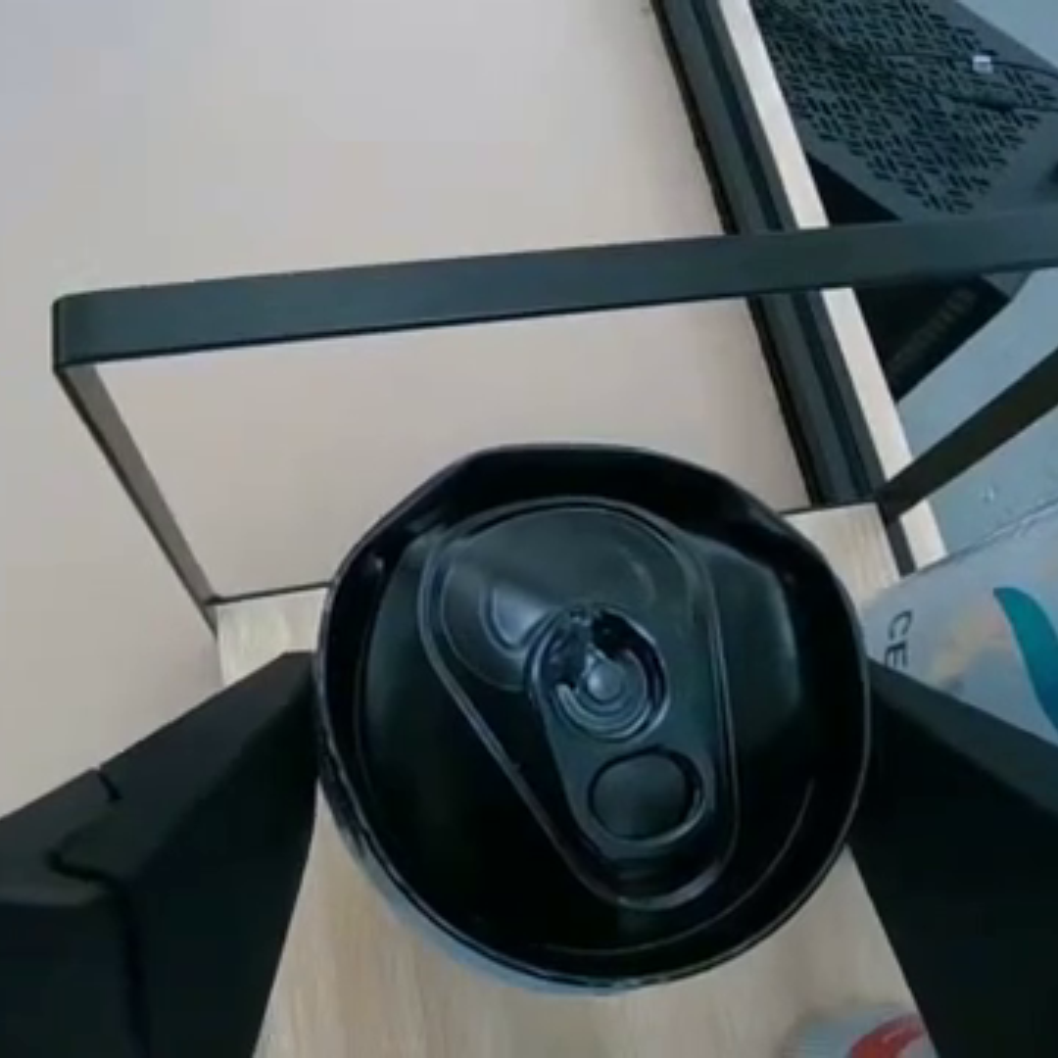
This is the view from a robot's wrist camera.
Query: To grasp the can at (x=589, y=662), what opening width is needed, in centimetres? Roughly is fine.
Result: 5 centimetres.
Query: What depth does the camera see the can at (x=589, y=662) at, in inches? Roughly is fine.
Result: 4 inches.
